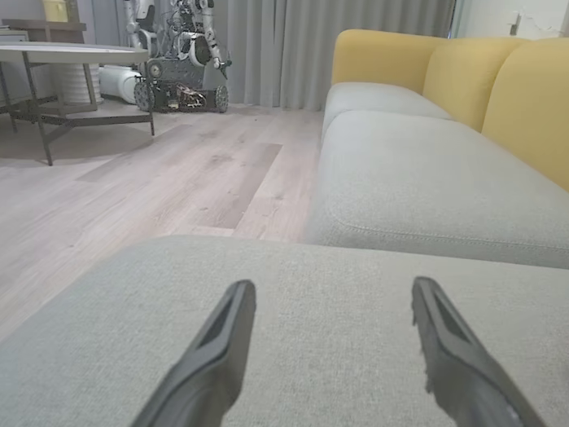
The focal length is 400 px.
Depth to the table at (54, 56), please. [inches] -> The camera is 70.0 inches from the table at (54, 56).
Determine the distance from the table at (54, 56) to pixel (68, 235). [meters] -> About 0.907 meters, straight-line.
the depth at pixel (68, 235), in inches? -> Approximately 50.3 inches.
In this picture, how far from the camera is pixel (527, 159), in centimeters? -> It's about 110.2 centimeters away.
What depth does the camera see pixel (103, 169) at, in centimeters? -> Its depth is about 185.5 centimeters.
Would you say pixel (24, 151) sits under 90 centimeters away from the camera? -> no
